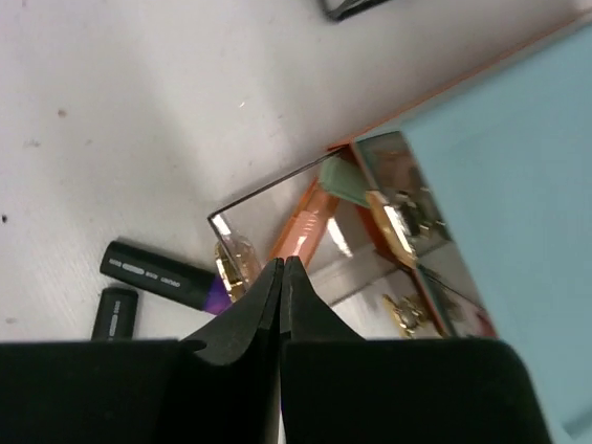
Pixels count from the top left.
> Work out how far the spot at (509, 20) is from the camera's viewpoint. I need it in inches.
11.7 inches
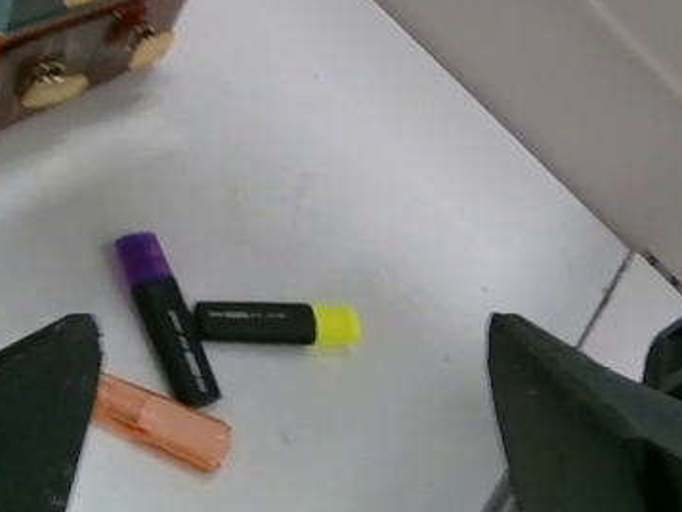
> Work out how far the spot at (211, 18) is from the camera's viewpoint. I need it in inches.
23.8 inches
